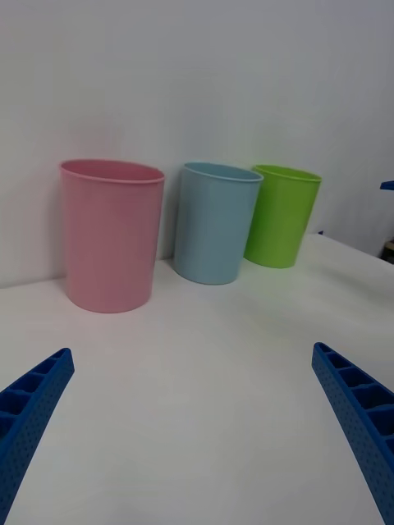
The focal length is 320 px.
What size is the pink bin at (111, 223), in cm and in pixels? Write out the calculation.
Actual size ≈ 25.4 cm
Edges: (112, 161), (112, 312)
Apparent size = 312 - 161 = 151 px
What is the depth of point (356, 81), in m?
0.851
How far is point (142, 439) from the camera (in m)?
0.334
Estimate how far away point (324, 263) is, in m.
0.828
